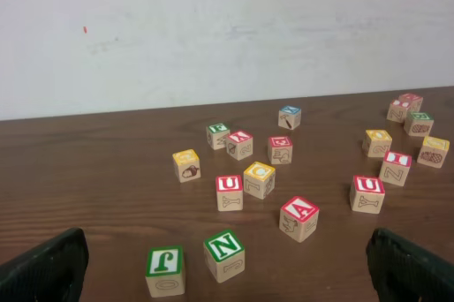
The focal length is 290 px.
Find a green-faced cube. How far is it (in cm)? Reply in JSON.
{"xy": [223, 248], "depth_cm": 26.1}
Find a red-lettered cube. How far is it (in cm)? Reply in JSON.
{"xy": [366, 191], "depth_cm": 31.7}
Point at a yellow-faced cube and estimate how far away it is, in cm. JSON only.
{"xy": [376, 144], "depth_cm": 41.1}
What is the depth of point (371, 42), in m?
0.588
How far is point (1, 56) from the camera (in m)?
0.541
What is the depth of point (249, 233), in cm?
31.2
